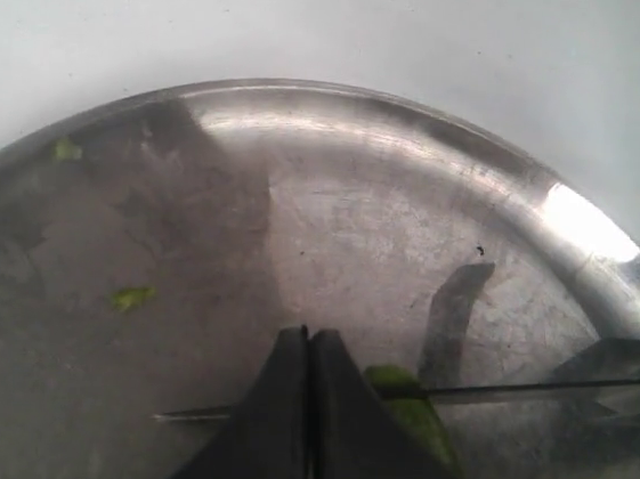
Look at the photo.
The surface at <147, 46> from the surface at <535, 10>, distance?
18.5 centimetres

The surface at <560, 91> from the surface at <630, 126>, distance?
3.6 centimetres

The surface at <108, 48> from the surface at <276, 397>, distance?
13.0 centimetres

What's the distance to the surface at <147, 46> from the camera position?
17.6 centimetres

